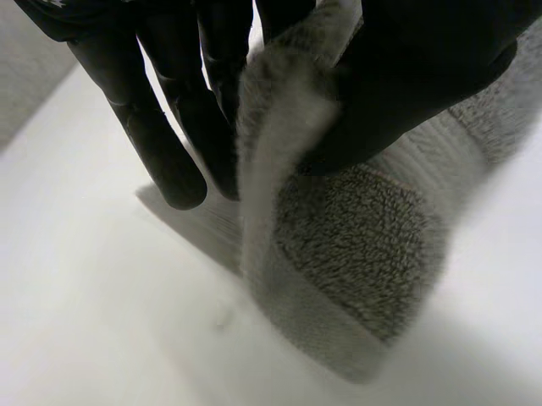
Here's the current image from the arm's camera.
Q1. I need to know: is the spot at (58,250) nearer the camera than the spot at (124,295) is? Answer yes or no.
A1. no

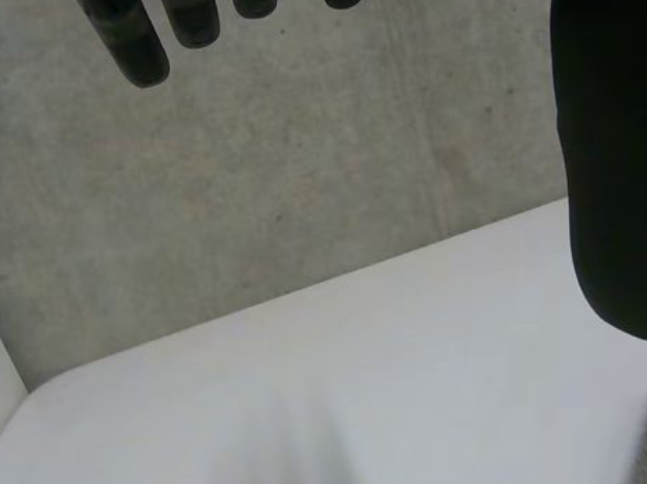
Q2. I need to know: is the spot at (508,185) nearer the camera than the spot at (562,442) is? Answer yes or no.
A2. no

